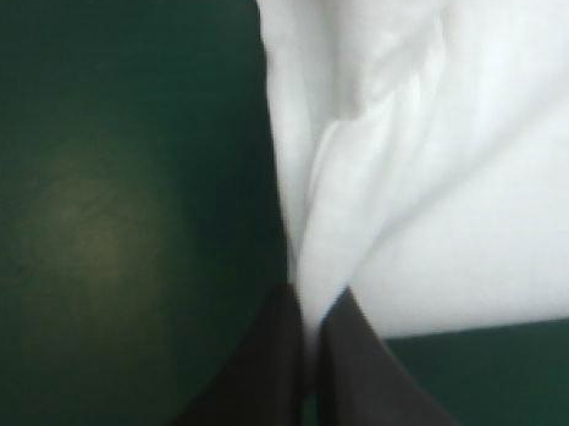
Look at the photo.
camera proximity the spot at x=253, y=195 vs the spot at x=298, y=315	the spot at x=298, y=315
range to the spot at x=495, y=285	5.7 inches
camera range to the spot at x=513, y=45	5.4 inches
